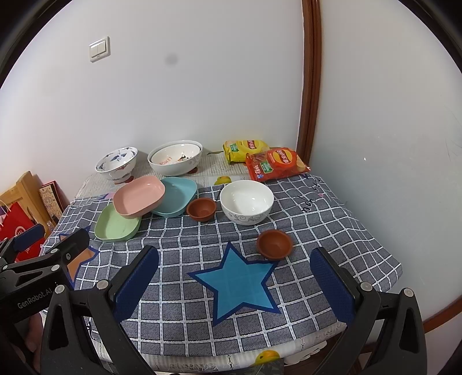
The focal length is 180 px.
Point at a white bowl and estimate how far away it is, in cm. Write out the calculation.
Pixel: (246, 201)
Opposite edges: (220, 202), (273, 202)
Size in pixels = 273 - 220 = 53 px
Actual size: about 12.0 cm
Depth = focal length * actual size / size in pixels = 180 * 12.0 / 53 = 40.8 cm
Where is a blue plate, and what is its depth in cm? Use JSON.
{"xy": [180, 190], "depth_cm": 50.4}
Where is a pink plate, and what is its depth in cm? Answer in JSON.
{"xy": [141, 194], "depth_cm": 45.1}
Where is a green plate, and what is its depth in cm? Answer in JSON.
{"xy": [113, 227], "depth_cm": 39.7}
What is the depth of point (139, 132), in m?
0.600
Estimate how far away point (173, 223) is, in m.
0.416
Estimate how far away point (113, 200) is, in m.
0.391
